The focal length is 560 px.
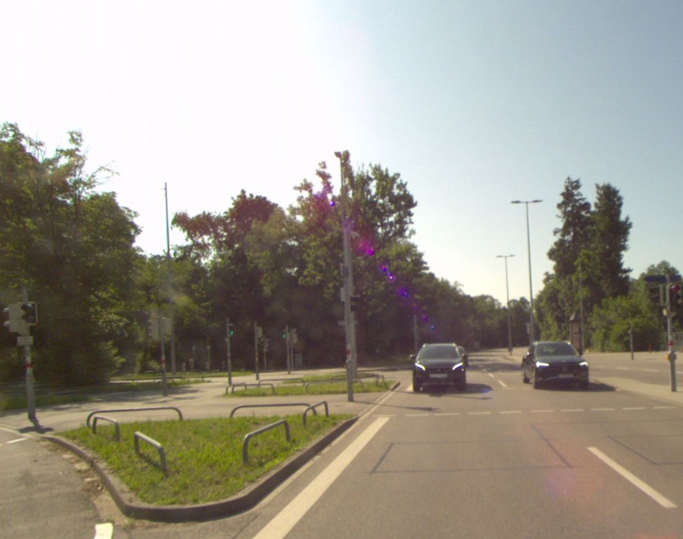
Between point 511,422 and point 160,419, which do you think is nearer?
point 511,422

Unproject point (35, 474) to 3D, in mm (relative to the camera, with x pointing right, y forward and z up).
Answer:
(-4403, 8986, -3091)

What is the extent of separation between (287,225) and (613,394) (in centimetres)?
4973

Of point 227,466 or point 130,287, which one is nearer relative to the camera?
point 227,466

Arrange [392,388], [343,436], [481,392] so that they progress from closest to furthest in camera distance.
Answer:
1. [343,436]
2. [481,392]
3. [392,388]

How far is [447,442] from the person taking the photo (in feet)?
29.6

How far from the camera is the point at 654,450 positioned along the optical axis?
735cm

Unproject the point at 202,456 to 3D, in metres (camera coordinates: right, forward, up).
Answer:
(-1.98, 8.58, -2.81)

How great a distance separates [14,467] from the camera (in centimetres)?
984

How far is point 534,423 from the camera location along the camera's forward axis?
1072 cm

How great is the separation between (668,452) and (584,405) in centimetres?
652

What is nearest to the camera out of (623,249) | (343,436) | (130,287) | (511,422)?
(343,436)

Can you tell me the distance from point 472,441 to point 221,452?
4.07 m

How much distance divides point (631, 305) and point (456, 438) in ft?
206

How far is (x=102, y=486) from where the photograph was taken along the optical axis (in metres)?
7.20

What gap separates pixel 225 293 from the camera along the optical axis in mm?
61688

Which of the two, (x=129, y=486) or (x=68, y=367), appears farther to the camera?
(x=68, y=367)

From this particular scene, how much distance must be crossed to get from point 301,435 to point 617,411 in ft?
24.4

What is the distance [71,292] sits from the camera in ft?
113

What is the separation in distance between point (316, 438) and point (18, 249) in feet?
98.7

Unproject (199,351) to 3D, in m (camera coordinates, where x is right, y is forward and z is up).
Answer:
(-14.60, 63.79, -9.16)

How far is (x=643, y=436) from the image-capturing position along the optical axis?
847 cm

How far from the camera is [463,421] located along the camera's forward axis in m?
11.6
